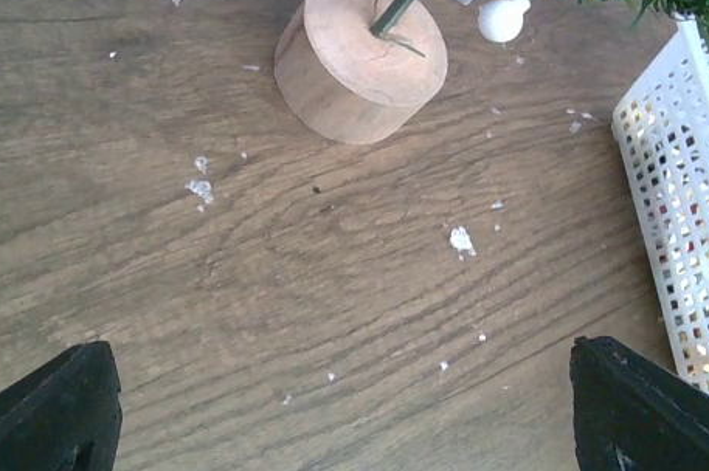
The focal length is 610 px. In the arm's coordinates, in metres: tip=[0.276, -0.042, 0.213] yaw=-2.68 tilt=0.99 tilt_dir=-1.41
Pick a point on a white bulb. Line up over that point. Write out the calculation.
White bulb: pixel (500, 17)
Spot straight below the gripper: (152, 441)
Gap right in the picture ≈ 0.077 m
Gap up in the picture ≈ 0.128 m
Picture right, in the arm's axes = (cos(yaw), sin(yaw)) = (cos(-2.68), sin(-2.68)) = (-0.895, -0.445)
Picture up, in the arm's axes = (-sin(yaw), cos(yaw)) = (0.445, -0.895)
Move = gap right · picture right + gap up · picture up = 0.077 · (-0.895, -0.445) + 0.128 · (0.445, -0.895) = (-0.012, -0.149) m
New position = tip + move = (0.276, -0.042) + (-0.012, -0.149) = (0.264, -0.191) m
Length of the move = √((-0.012)² + (-0.149)²) = 0.149 m
Already lined up (within 0.02 m)? 0.149 ≥ 0.02, so no
